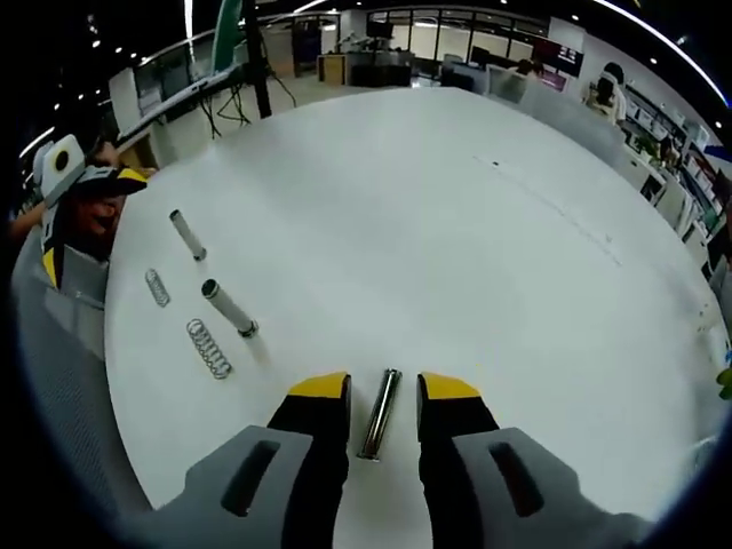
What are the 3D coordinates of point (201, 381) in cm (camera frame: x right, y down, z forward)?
(-12.6, 8.1, 12.9)

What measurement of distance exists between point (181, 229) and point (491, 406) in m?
0.286

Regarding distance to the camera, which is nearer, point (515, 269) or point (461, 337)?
point (461, 337)

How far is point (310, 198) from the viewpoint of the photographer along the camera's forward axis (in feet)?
0.826

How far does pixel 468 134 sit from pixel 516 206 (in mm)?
238

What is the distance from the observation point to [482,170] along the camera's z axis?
30.5 cm

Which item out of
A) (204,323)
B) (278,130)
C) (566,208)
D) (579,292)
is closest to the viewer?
(204,323)

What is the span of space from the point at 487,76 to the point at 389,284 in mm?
2022

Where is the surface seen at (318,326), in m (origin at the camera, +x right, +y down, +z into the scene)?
(-0.039, 0.039, 0.161)

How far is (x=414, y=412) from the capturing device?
4.97 inches

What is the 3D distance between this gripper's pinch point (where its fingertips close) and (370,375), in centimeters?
1.8

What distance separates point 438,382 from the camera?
0.092m

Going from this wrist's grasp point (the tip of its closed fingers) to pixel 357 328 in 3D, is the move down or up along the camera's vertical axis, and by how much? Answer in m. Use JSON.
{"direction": "up", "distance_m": 0.022}

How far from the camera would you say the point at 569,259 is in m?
0.205

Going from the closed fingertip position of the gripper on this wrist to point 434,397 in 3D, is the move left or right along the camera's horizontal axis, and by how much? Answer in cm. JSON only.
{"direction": "right", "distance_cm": 1.9}

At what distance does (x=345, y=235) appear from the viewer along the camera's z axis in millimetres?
216

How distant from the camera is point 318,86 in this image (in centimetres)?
359.3

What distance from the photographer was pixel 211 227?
0.747ft

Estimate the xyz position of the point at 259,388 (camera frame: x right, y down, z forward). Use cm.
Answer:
(-7.6, 7.8, 13.2)

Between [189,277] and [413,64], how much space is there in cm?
496.3

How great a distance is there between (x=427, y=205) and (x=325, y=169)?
0.467 ft

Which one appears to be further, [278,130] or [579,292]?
[278,130]

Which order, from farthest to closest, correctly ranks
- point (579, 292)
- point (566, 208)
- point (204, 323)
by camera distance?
point (566, 208) → point (579, 292) → point (204, 323)

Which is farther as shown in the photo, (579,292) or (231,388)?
(579,292)

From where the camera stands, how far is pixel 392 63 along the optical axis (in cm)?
321.0

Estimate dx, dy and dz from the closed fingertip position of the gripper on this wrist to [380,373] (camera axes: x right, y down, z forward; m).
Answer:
(-0.001, 0.003, 0.017)

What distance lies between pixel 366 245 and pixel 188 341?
0.578 ft
